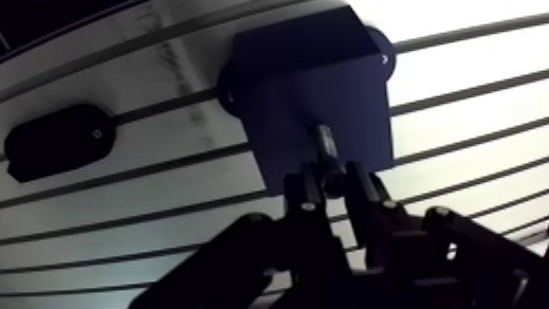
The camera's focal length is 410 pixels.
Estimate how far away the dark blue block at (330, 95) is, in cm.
20.1
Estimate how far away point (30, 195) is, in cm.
33.2
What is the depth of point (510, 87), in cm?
27.3
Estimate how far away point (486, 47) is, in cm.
25.2
